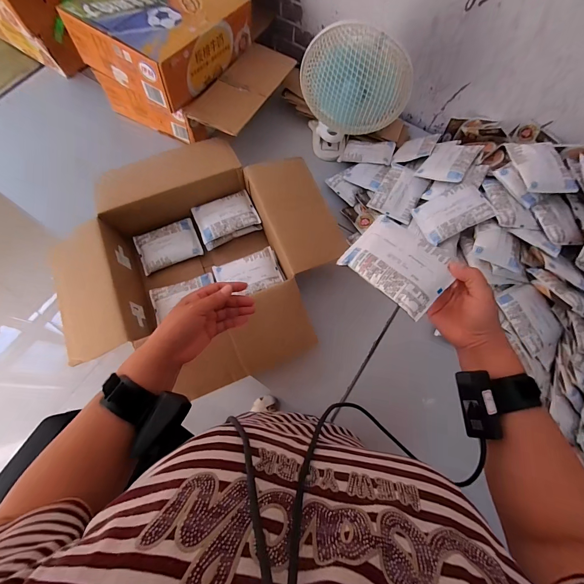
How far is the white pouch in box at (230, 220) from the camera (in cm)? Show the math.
Edge pixels: (198, 230), (255, 209)
True size ~ 13.6 cm
Apparent size = sqrt((255 - 198)**2 + (230 - 209)**2) = 61 px
Focal length ~ 300 px
Distance from the camera = focal length * true size / apparent size = 300 * 13.6 / 61 = 66.9 cm
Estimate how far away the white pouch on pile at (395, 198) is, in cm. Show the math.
Edge pixels: (411, 168), (386, 215)
True size ~ 11.9 cm
Apparent size = sqrt((411 - 386)**2 + (215 - 168)**2) = 53 px
Distance from the camera = focal length * true size / apparent size = 300 * 11.9 / 53 = 67.4 cm
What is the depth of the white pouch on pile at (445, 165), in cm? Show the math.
Edge pixels: (416, 175), (483, 147)
True size ~ 15.9 cm
Apparent size = sqrt((483 - 416)**2 + (175 - 147)**2) = 73 px
Distance from the camera = focal length * true size / apparent size = 300 * 15.9 / 73 = 65.3 cm
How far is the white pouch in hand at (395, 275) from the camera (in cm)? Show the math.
Edge pixels: (360, 235), (441, 293)
True size ~ 12.9 cm
Apparent size = sqrt((441 - 360)**2 + (293 - 235)**2) = 100 px
Distance from the camera = focal length * true size / apparent size = 300 * 12.9 / 100 = 38.7 cm
